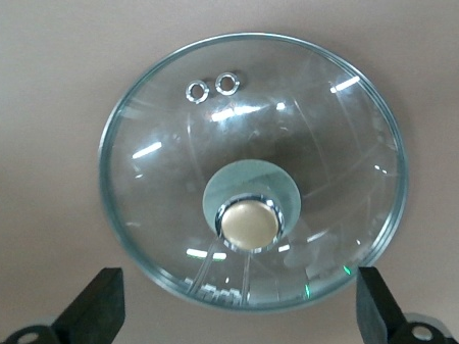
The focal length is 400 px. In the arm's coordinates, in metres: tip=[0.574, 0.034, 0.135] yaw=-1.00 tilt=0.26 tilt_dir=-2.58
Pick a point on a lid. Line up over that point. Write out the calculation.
Lid: at (255, 173)
Where the gripper would land: (252, 145)
Offset right in the image: about 0.002 m
Offset up in the image: about -0.011 m
Image right, in the arm's axes = (cos(yaw), sin(yaw)) = (cos(-1.00), sin(-1.00)) = (0.540, -0.841)
Image up, in the arm's axes = (-sin(yaw), cos(yaw)) = (0.841, 0.540)
Move = offset right * image right + offset up * image up = 0.002 * (0.540, -0.841) + (-0.011) * (0.841, 0.540) = (-0.008, -0.008) m
New position = tip + move = (0.574, 0.034) + (-0.008, -0.008) = (0.566, 0.026) m
Distance to move = sqrt((-0.008)^2 + (-0.008)^2) = 0.011 m
Lined up before moving (within 0.02 m)? 0.011 < 0.02, so yes
